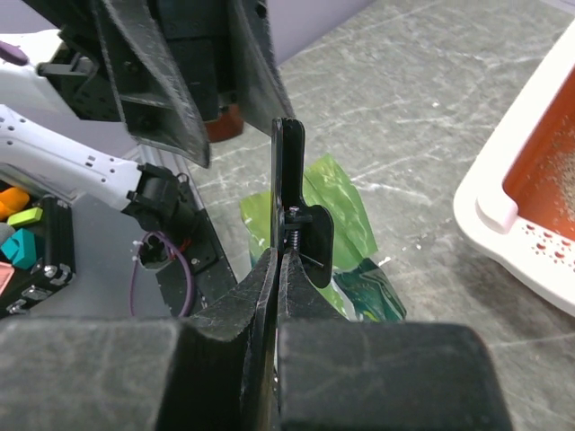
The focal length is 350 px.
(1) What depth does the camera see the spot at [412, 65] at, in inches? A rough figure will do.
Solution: I'd say 25 in.
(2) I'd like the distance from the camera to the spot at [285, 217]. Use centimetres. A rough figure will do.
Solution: That's 15 cm.
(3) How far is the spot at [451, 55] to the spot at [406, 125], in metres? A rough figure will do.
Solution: Close to 0.17 m.
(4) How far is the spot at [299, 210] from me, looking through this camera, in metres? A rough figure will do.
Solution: 0.15 m or so.
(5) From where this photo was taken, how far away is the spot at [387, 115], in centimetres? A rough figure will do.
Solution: Estimated at 61 cm.
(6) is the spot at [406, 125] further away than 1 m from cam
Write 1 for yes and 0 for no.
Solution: 0
